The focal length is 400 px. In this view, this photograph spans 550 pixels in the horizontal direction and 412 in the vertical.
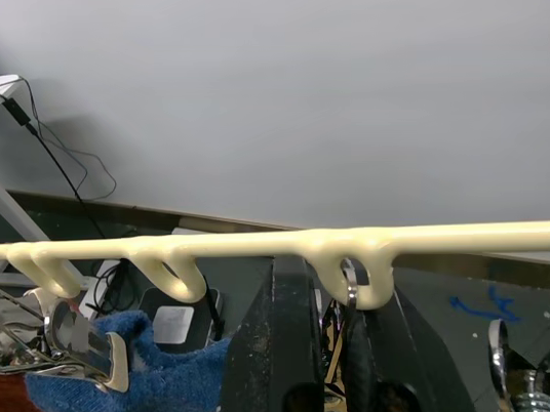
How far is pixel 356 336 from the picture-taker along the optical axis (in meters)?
0.07

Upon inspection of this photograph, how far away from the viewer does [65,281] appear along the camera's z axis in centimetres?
9.6

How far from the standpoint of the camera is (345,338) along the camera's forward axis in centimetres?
7.6

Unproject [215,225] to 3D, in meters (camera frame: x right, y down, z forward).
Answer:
(-0.182, 0.064, 1.256)

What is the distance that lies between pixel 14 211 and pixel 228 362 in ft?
3.66

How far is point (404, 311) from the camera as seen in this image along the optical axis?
0.07 meters

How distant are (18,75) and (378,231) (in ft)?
4.01

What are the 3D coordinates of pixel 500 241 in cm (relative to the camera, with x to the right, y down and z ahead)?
(3.6, 0.6, 6.2)

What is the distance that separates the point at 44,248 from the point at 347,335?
2.66 inches

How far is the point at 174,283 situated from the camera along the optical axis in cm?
8.6

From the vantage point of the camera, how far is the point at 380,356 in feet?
0.21

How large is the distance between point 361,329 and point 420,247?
0.02 m

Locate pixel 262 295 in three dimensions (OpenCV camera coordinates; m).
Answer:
(-0.002, 0.018, 0.078)

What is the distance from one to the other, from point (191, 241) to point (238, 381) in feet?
0.10

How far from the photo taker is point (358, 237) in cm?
7.1

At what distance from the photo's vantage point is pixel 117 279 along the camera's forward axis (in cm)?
117.6

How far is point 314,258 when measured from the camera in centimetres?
7.4
